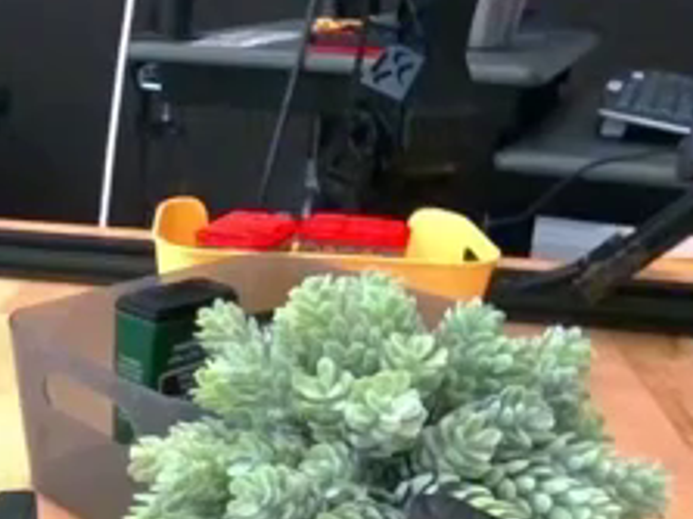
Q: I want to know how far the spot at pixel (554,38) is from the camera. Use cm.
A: 140.9 cm
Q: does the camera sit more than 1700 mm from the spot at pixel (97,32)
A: yes
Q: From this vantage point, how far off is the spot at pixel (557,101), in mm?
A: 1277 mm
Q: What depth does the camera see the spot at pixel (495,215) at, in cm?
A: 111.2 cm
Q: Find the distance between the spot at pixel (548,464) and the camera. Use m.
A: 0.285 m
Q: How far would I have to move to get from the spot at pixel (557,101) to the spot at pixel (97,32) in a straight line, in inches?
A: 74.4 in
